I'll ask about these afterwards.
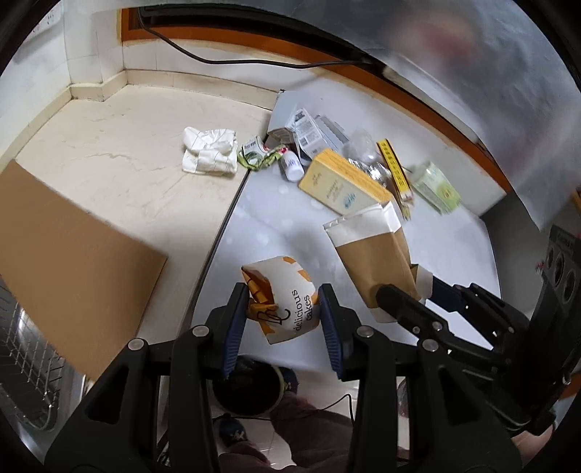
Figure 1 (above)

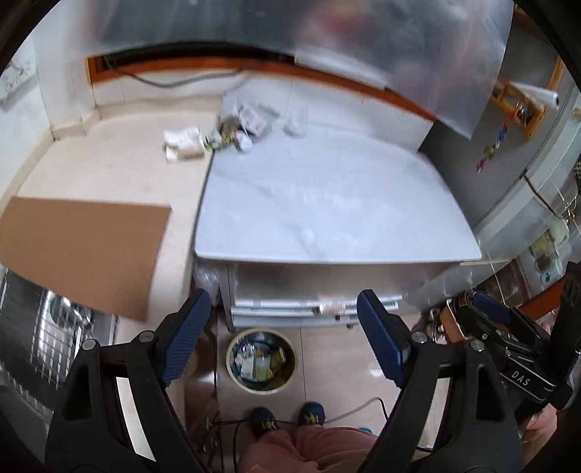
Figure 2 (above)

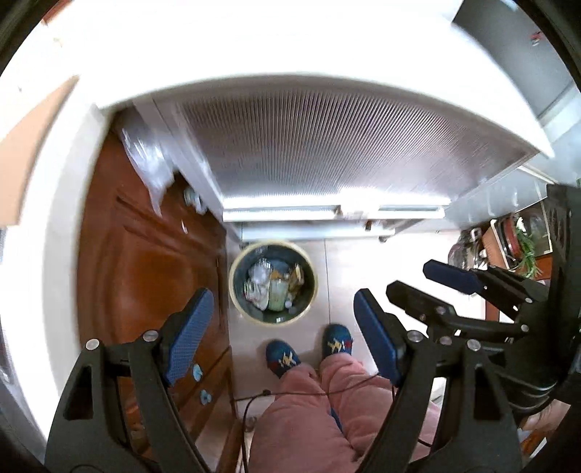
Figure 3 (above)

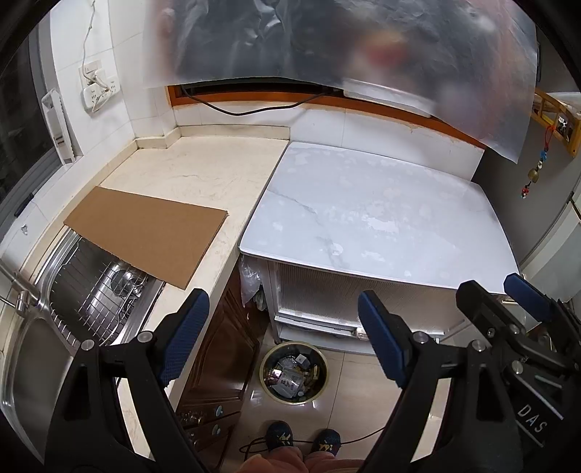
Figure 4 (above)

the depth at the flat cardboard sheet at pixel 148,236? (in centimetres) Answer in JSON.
{"estimate_cm": 35.1}
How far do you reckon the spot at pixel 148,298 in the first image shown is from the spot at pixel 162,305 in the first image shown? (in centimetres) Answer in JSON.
{"estimate_cm": 1.4}
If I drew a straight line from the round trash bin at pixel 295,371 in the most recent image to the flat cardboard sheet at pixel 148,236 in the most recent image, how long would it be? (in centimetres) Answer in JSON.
{"estimate_cm": 74.3}
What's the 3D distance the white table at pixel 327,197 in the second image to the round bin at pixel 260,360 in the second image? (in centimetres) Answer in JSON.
{"estimate_cm": 69.5}
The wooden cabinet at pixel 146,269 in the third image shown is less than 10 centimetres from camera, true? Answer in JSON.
{"estimate": false}
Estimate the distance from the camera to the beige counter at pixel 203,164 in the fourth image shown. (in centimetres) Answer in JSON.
{"estimate_cm": 54.2}
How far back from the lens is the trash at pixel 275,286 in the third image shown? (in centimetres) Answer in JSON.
{"estimate_cm": 70.6}
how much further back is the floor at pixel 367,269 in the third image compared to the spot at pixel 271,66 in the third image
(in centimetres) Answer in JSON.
{"estimate_cm": 72.7}
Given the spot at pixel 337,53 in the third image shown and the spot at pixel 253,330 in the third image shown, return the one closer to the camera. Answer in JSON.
{"estimate": "spot at pixel 337,53 in the third image shown"}
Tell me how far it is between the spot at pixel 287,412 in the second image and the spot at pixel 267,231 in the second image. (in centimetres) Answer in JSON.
{"estimate_cm": 86.7}
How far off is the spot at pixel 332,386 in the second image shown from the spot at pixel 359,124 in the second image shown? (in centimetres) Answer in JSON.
{"estimate_cm": 103.2}
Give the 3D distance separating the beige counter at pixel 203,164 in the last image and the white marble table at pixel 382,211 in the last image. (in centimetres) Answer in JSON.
{"estimate_cm": 44.7}
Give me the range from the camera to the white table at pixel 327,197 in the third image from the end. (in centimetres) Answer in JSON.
{"estimate_cm": 38.8}
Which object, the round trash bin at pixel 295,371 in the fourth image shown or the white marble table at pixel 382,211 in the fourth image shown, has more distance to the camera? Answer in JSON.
{"estimate": "round trash bin"}
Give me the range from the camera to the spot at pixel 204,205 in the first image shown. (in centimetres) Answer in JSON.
{"estimate_cm": 23.7}
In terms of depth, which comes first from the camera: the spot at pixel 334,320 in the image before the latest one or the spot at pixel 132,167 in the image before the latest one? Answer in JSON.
{"estimate": "spot at pixel 132,167 in the image before the latest one"}
